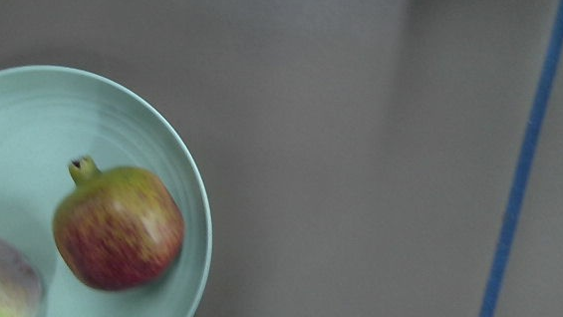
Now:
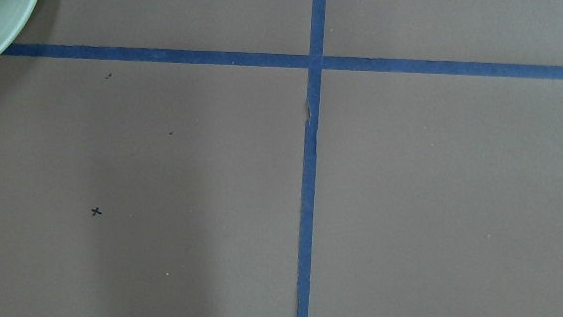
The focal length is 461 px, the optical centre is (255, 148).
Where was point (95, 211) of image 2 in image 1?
out of view
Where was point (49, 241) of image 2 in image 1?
out of view
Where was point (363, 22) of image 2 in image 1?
out of view
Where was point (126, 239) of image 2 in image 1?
out of view
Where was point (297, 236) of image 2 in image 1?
out of view
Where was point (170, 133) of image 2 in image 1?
out of view
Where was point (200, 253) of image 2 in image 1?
out of view
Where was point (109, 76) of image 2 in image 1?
out of view
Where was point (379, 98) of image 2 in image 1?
out of view
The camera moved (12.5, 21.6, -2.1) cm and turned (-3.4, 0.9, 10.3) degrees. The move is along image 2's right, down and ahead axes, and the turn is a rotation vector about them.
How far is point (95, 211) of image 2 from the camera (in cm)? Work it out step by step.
Match in image 1: out of view, so can't triangulate
Estimated depth ≈ 36.6 cm
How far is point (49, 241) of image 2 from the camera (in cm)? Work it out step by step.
Match in image 1: out of view, so can't triangulate
Estimated depth ≈ 36.7 cm
